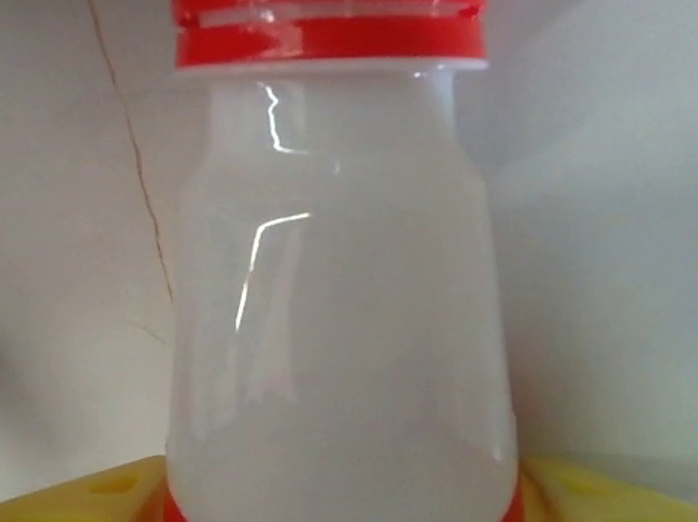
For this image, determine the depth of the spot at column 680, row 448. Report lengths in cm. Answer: 8.7 centimetres
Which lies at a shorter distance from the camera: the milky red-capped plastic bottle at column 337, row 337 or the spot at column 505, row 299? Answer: the milky red-capped plastic bottle at column 337, row 337
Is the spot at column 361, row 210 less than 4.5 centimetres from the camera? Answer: no
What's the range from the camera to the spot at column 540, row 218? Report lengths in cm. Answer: 8.0 centimetres
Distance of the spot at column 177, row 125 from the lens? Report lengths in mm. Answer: 91 millimetres
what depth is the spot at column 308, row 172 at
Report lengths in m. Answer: 0.064 metres
